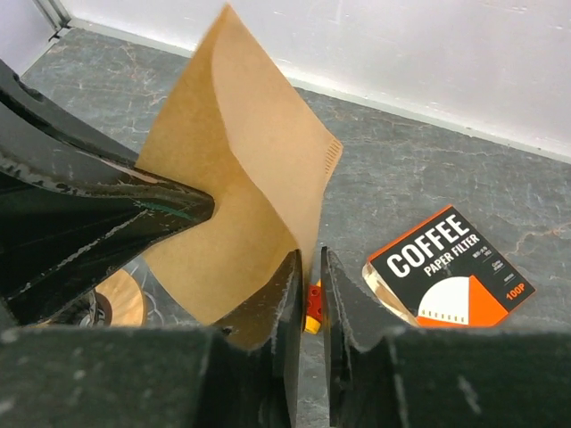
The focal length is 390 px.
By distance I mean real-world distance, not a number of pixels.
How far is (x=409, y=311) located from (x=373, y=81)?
0.365 metres

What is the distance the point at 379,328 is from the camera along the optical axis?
0.245ft

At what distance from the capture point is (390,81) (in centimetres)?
57.8

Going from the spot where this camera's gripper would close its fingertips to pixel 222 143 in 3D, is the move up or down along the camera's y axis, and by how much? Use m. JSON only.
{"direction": "up", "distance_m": 0.041}

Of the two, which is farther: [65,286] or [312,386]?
[312,386]

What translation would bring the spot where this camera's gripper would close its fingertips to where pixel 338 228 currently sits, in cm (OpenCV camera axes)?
(6.1, 0.2, 36.2)

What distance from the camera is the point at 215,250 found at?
164 mm

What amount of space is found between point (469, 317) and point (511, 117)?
321 mm

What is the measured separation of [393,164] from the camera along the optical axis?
0.550m

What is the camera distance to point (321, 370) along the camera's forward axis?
0.433 meters

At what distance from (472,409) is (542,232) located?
22.03 inches

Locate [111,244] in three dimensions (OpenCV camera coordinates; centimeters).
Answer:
(-6.0, 1.1, 13.9)

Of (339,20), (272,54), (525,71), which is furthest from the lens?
(272,54)

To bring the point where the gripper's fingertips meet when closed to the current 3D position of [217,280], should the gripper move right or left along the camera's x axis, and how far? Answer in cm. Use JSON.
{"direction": "left", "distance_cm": 3.9}

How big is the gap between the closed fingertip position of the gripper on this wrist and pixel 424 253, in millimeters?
313

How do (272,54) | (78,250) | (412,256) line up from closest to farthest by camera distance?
(78,250), (412,256), (272,54)

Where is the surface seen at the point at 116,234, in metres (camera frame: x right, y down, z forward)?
(-0.058, 0.007, 0.137)

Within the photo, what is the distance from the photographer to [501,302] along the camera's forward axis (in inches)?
15.41

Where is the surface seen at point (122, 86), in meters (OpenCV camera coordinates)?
(-0.268, -0.211, 0.661)

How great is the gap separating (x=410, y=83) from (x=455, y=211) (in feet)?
0.748

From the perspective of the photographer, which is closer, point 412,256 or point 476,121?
point 412,256

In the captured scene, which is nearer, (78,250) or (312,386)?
(78,250)

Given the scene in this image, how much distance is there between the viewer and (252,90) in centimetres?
13.3

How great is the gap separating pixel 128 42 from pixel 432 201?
0.595 metres

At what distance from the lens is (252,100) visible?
0.133 metres

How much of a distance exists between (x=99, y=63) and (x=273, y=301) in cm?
73.2

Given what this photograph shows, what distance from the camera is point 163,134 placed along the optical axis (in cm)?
13.2
